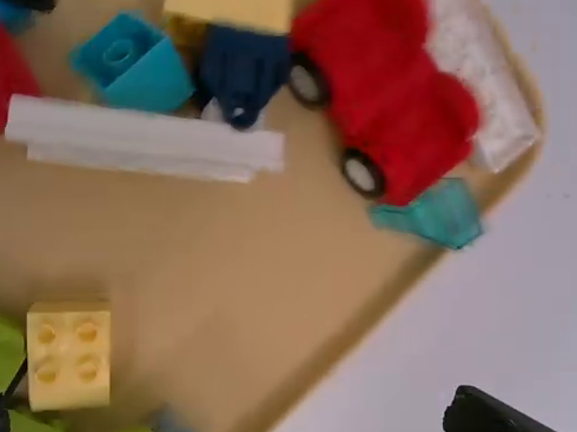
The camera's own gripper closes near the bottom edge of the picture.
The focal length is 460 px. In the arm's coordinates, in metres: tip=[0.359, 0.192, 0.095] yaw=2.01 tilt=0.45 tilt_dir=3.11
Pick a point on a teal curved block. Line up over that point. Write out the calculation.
Teal curved block: at (132, 64)
Where the gripper would land: (167, 303)
Offset right in the picture ≈ -0.014 m
Offset up in the picture ≈ 0.099 m
Picture right, in the arm's axes = (cos(yaw), sin(yaw)) = (cos(2.01), sin(2.01)) = (-0.425, 0.905)
Picture up, in the arm's axes = (-sin(yaw), cos(yaw)) = (-0.905, -0.425)
Move = offset right × picture right + offset up × picture up = -0.014 × (-0.425, 0.905) + 0.099 × (-0.905, -0.425) = (-0.084, -0.055) m
New position = tip + move = (0.359, 0.192) + (-0.084, -0.055) = (0.275, 0.137) m
Distance to move = √((-0.084)² + (-0.055)²) = 0.100 m
Already lined up (within 0.02 m)? 0.100 ≥ 0.02, so no
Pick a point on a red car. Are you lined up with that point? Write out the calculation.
Red car: at (406, 117)
Where the gripper would land: (167, 303)
Offset right in the picture ≈ 0.104 m
Offset up in the picture ≈ 0.084 m
Picture right, in the arm's axes = (cos(yaw), sin(yaw)) = (cos(2.01), sin(2.01)) = (-0.425, 0.905)
Picture up, in the arm's axes = (-sin(yaw), cos(yaw)) = (-0.905, -0.425)
Move = offset right × picture right + offset up × picture up = 0.104 × (-0.425, 0.905) + 0.084 × (-0.905, -0.425) = (-0.120, 0.058) m
New position = tip + move = (0.359, 0.192) + (-0.120, 0.058) = (0.239, 0.250) m
Distance to move = √((-0.120)² + 0.058²) = 0.133 m
Lined up (within 0.02 m)? 0.133 ≥ 0.02, so no
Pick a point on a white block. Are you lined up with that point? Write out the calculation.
White block: at (464, 46)
Where the gripper would land: (167, 303)
Offset right in the picture ≈ 0.140 m
Offset up in the picture ≈ 0.120 m
Picture right, in the arm's axes = (cos(yaw), sin(yaw)) = (cos(2.01), sin(2.01)) = (-0.425, 0.905)
Picture up, in the arm's axes = (-sin(yaw), cos(yaw)) = (-0.905, -0.425)
Move = offset right × picture right + offset up × picture up = 0.140 × (-0.425, 0.905) + 0.120 × (-0.905, -0.425) = (-0.168, 0.076) m
New position = tip + move = (0.359, 0.192) + (-0.168, 0.076) = (0.191, 0.268) m
Distance to move = √((-0.168)² + 0.076²) = 0.184 m
Lined up (within 0.02 m)? 0.184 ≥ 0.02, so no
